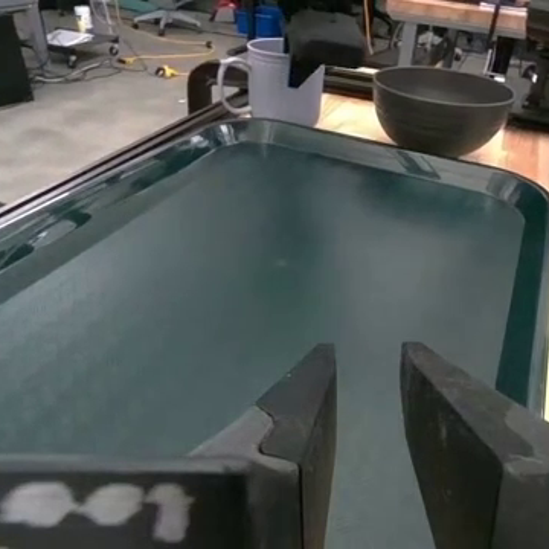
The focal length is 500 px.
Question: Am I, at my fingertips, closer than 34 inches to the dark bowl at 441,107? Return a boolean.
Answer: true

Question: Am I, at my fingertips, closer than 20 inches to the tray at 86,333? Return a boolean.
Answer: true

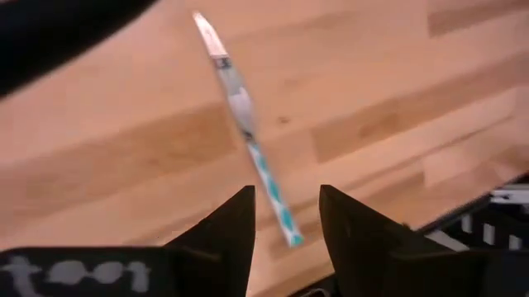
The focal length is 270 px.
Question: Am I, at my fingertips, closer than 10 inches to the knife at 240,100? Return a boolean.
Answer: true

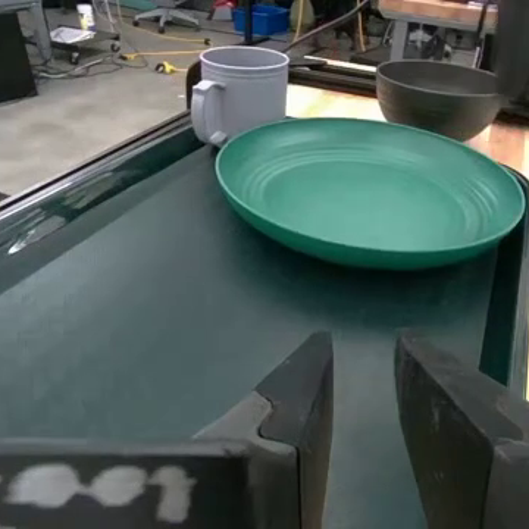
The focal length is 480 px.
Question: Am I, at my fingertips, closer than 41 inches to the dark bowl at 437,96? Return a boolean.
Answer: true

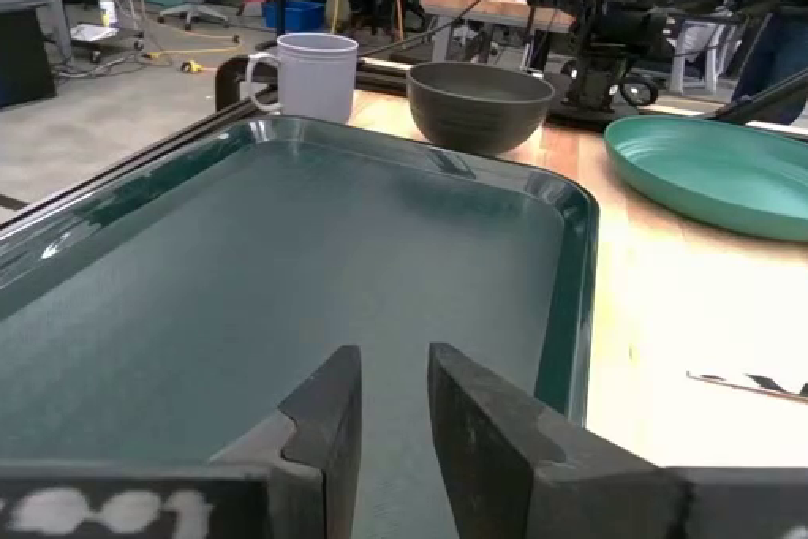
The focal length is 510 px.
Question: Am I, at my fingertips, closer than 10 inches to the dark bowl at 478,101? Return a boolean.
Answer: false

